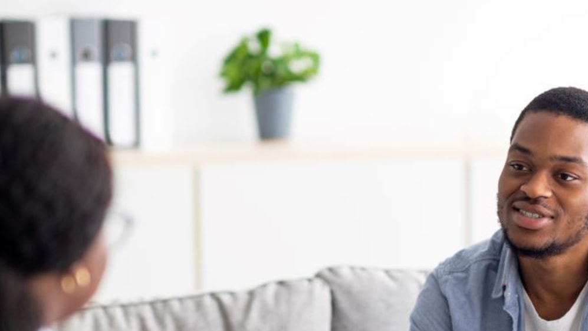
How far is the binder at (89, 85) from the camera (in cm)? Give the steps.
Edges: (85, 18), (88, 128)
True size ≈ 28.5 cm
Size in the image = √((88 − 85)² + (128 − 18)²) = 110 px
Focal length ≈ 1210 px
Distance from the camera = focal length × true size / size in the image = 1210 × 28.5 / 110 = 313.5 cm
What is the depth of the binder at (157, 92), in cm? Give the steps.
Edges: (154, 18), (156, 151)
True size ≈ 35.1 cm
Size in the image = √((156 − 154)² + (151 − 18)²) = 133 px
Distance from the camera = focal length × true size / size in the image = 1210 × 35.1 / 133 = 319.3 cm
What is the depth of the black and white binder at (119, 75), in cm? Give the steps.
Edges: (119, 19), (123, 147)
True size ≈ 33.3 cm
Size in the image = √((123 − 119)² + (147 − 19)²) = 128 px
Distance from the camera = focal length × true size / size in the image = 1210 × 33.3 / 128 = 314.8 cm
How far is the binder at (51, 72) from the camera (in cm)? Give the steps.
Edges: (51, 16), (55, 107)
True size ≈ 23.3 cm
Size in the image = √((55 − 51)² + (107 − 16)²) = 91 px
Distance from the camera = focal length × true size / size in the image = 1210 × 23.3 / 91 = 309.8 cm
